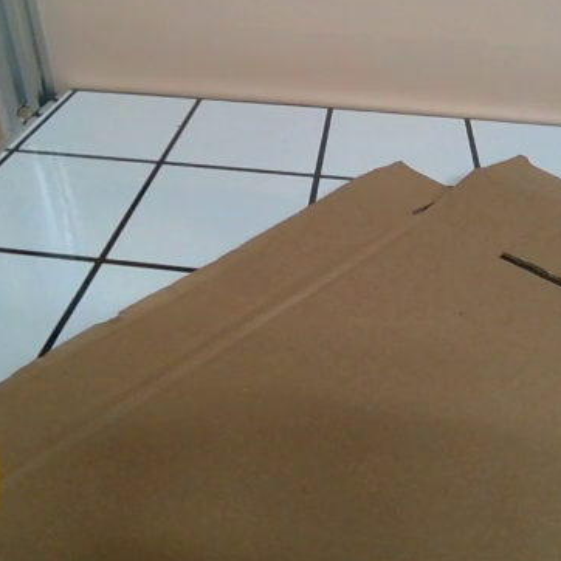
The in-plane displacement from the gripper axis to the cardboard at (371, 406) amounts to 2.9 cm right and 9.3 cm down.
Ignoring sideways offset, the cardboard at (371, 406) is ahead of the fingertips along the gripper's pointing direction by 11.4 cm.
